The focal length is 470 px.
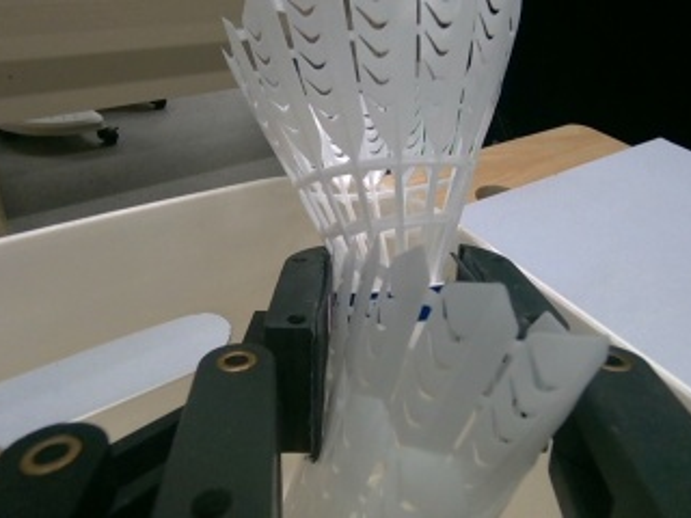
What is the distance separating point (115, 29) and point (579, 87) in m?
1.223

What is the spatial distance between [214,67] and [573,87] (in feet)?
3.316

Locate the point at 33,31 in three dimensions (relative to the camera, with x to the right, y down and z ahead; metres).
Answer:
(-0.672, -0.490, 0.997)

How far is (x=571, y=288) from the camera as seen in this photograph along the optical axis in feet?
1.085

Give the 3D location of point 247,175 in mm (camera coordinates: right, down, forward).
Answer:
(-326, -275, 1552)

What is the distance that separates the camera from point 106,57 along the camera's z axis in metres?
1.106

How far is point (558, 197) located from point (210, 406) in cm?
42.7

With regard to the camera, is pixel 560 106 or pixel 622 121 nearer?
pixel 622 121

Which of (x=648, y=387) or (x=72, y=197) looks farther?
(x=72, y=197)

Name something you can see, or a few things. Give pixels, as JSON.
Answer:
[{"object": "shuttlecock", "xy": [372, 106]}]

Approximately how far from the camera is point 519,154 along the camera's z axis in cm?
52.6

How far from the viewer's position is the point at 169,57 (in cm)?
118.6

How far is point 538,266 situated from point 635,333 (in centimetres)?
7.6

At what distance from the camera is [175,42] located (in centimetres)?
117.3

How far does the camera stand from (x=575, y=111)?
4.469 ft

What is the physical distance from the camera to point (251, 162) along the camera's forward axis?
161.8cm

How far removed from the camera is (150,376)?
0.246m

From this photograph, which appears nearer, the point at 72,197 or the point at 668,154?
the point at 668,154
